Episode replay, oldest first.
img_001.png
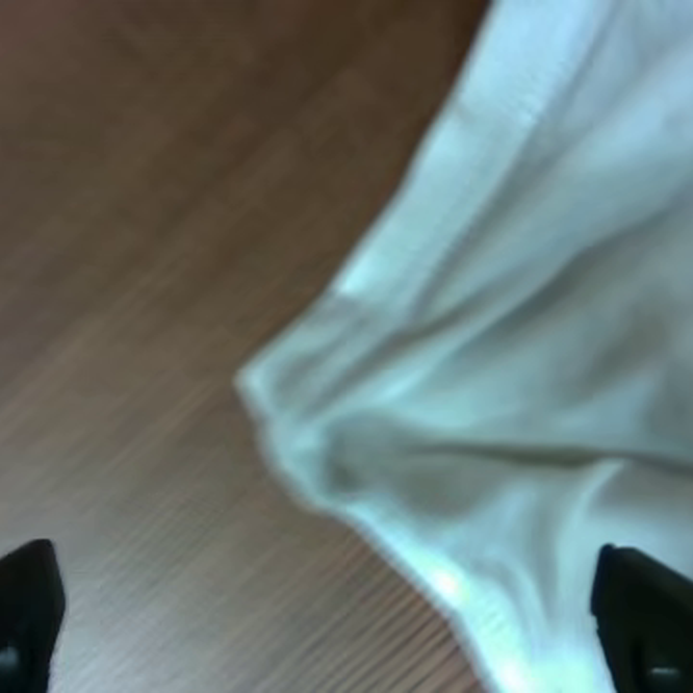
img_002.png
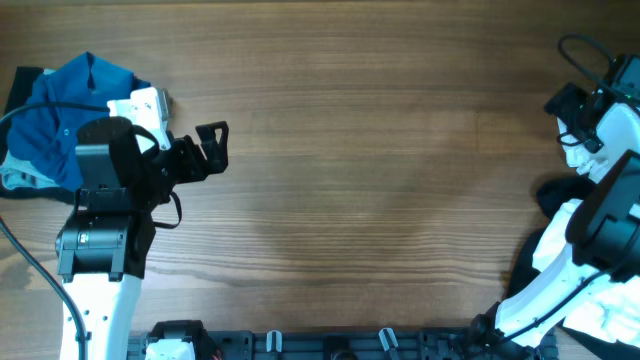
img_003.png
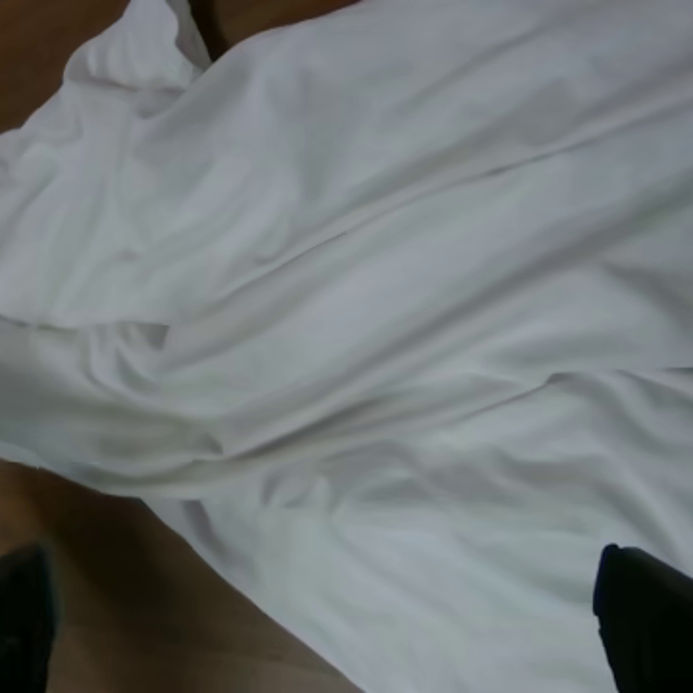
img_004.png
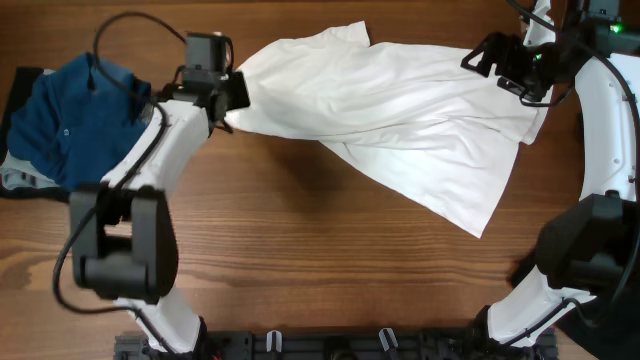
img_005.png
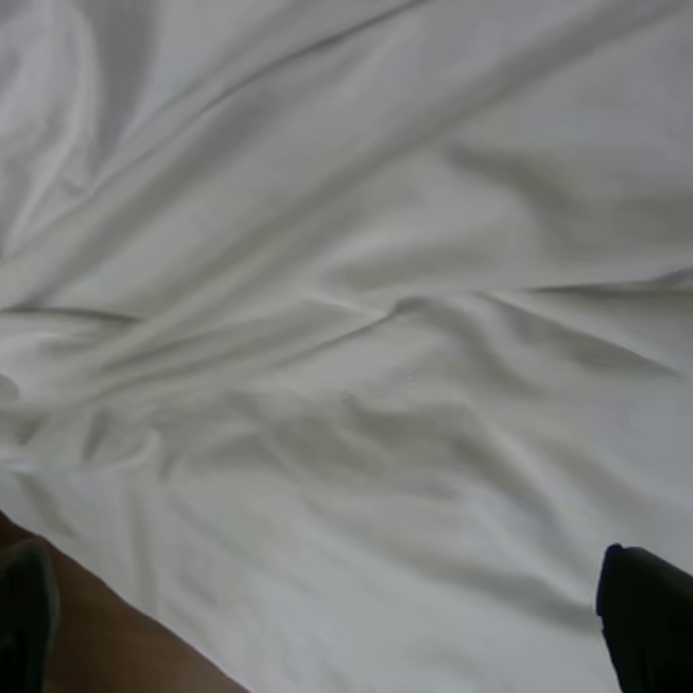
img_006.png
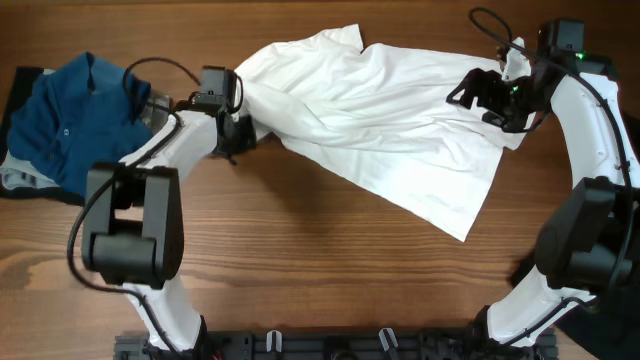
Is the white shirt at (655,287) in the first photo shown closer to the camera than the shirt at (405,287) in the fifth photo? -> yes
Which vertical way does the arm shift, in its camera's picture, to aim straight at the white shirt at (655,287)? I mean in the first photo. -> up
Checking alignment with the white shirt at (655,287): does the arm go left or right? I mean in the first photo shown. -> right
